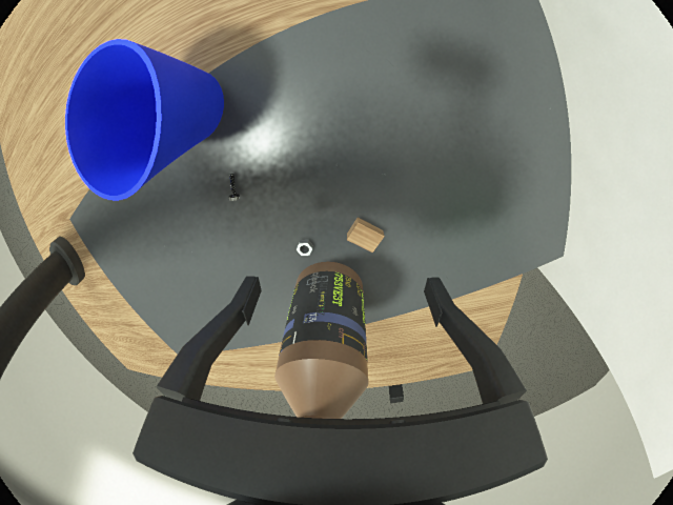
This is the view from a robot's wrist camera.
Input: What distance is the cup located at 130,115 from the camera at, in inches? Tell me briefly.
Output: The camera is 4.9 inches from the cup located at 130,115.
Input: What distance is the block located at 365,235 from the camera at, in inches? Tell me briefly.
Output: The camera is 8.2 inches from the block located at 365,235.
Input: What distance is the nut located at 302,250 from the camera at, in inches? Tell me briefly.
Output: The camera is 9.0 inches from the nut located at 302,250.
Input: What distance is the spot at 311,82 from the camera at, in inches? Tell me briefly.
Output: The camera is 6.0 inches from the spot at 311,82.
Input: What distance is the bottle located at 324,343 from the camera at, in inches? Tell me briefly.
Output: The camera is 6.2 inches from the bottle located at 324,343.
